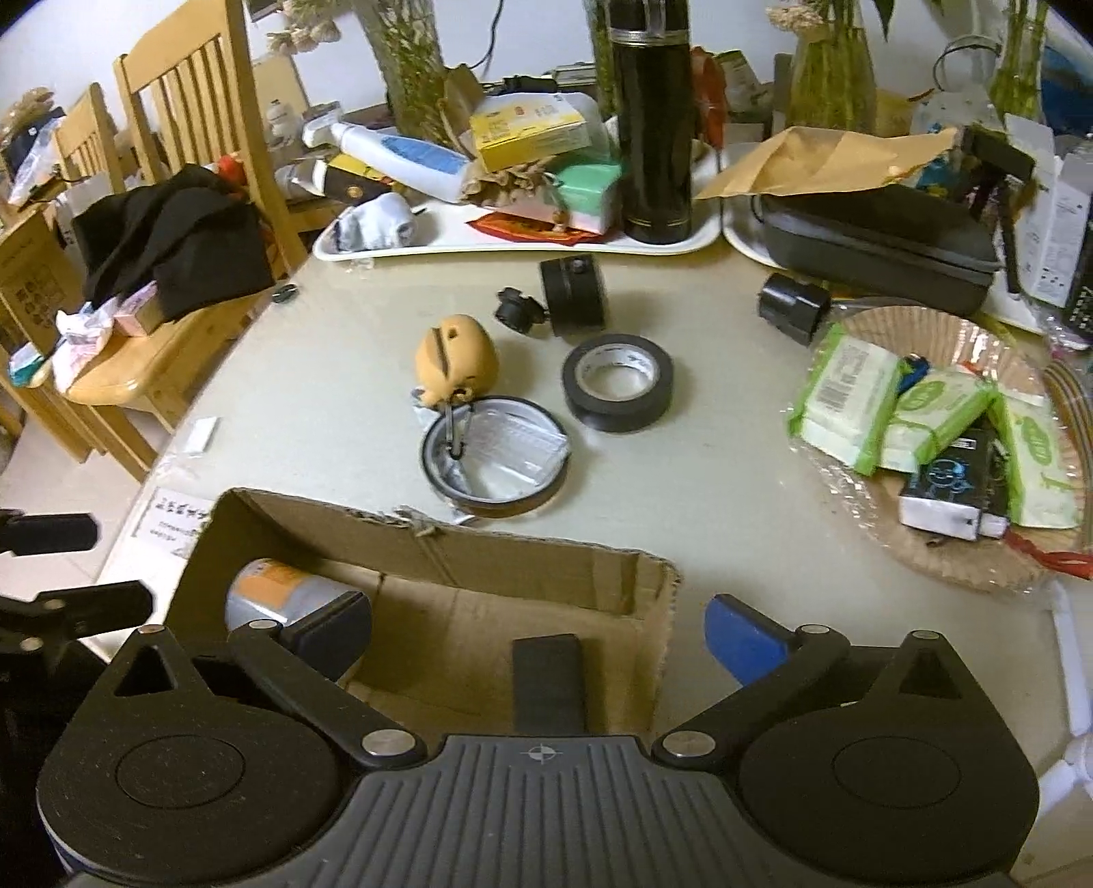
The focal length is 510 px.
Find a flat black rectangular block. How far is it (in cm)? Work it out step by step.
Pixel: (549, 686)
Edges: (512, 689), (585, 684)
Apparent span = √((585 - 512)² + (689 - 684)²) = 73 px
Real span ≈ 3.3 cm
Distance from the camera = focal length × real span / apparent span = 510 × 3.3 / 73 = 23.1 cm
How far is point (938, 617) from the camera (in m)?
0.213
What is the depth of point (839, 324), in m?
0.301
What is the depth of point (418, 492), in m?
0.315
